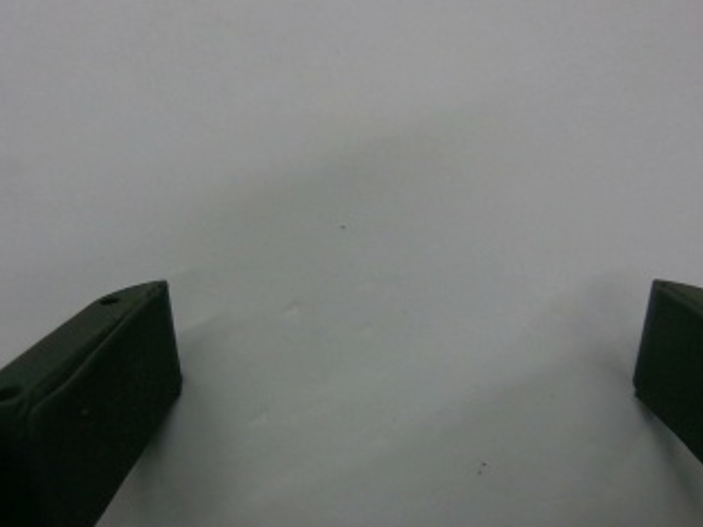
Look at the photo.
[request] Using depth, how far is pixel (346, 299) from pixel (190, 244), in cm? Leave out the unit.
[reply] 4.5
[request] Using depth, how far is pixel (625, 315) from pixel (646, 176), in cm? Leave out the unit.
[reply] 4.6
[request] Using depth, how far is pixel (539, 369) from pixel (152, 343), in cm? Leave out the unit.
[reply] 8.8
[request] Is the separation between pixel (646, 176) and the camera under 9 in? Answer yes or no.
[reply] yes
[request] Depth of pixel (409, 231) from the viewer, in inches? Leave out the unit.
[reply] 5.2
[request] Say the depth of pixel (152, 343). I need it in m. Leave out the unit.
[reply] 0.085
